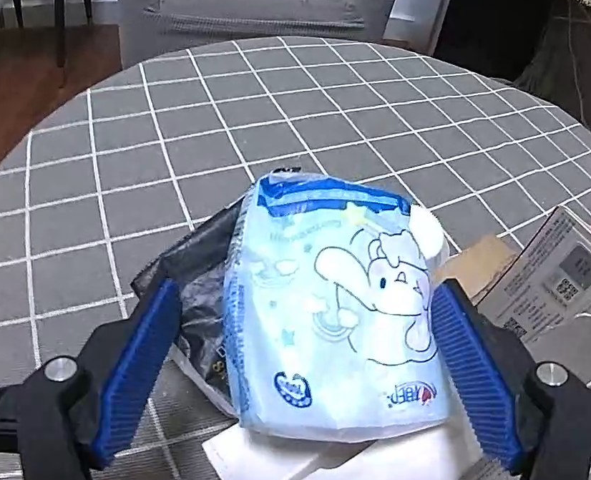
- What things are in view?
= Light blue packet, black bag, cardboard box, white items, checked tablecloth, gripper fingers, chair
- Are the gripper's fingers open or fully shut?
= The fingers are apart, on either side of the packet.
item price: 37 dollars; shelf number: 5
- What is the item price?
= 37 dollars
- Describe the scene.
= A gripper with black and blue fingers is around a light blue packet with a cartoon rabbit-like character on it. Beneath and around it are a dark plastic packet, some white items and a box. They are on a table with a grey and white checked cloth, with a grey seat behind.
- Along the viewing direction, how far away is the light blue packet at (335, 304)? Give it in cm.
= 10.7
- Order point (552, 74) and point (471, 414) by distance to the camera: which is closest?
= point (471, 414)
